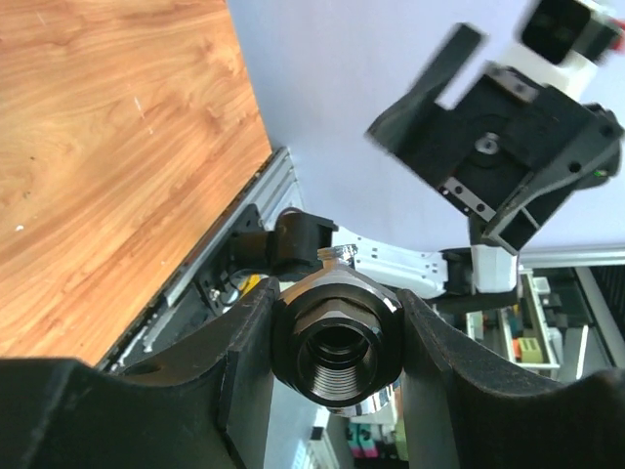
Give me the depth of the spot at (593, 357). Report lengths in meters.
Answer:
It's roughly 3.876 m from the lens.
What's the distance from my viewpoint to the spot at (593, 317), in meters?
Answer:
I'd say 4.044 m.
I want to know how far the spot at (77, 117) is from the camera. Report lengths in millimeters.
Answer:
Around 392 mm.
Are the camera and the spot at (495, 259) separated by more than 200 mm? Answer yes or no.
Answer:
yes
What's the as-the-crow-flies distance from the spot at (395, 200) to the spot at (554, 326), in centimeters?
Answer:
416.7 cm
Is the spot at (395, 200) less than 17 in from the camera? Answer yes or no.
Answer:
no
